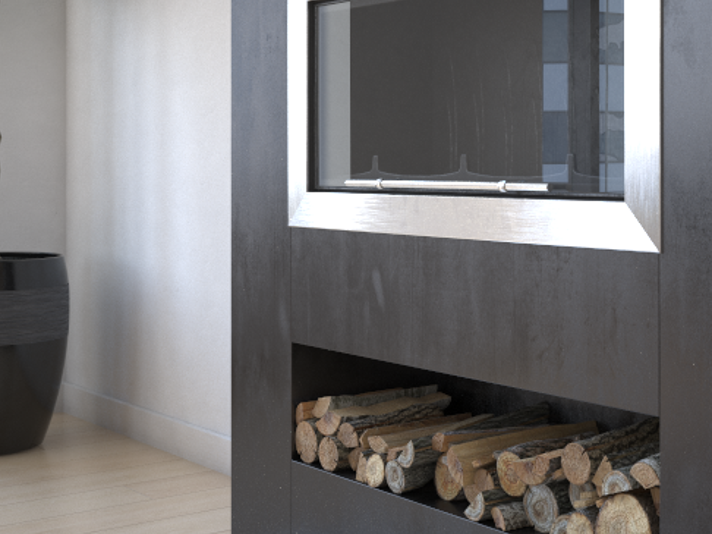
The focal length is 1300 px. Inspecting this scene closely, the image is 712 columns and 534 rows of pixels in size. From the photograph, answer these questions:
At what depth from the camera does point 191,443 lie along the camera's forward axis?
3708 mm

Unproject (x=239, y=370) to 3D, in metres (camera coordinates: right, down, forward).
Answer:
(-0.24, 0.21, 2.81)

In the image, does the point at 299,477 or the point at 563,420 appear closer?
the point at 563,420

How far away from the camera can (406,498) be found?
2324 millimetres

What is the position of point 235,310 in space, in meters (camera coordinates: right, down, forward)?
(-0.25, 0.09, 2.82)

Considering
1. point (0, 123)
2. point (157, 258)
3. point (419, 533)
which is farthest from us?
point (0, 123)

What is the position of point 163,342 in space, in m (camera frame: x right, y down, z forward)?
(-0.55, 0.21, 3.87)

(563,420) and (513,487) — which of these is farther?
(563,420)

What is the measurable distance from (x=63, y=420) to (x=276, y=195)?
1.96 m

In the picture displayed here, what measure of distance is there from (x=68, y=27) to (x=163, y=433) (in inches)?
56.5

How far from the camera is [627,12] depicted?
5.88ft

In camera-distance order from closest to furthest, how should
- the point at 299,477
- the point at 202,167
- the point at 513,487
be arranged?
1. the point at 513,487
2. the point at 299,477
3. the point at 202,167

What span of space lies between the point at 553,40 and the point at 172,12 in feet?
6.60

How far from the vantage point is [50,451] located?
3888mm

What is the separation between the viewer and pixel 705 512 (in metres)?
1.73

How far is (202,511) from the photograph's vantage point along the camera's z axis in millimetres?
3184

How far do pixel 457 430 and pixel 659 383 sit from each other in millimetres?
629

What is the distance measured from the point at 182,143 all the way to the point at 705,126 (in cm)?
225

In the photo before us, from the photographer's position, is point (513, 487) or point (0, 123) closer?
point (513, 487)

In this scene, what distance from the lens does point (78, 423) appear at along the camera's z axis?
14.1ft

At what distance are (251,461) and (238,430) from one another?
0.26 feet

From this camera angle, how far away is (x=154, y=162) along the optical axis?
3.88 meters

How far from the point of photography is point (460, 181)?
216cm
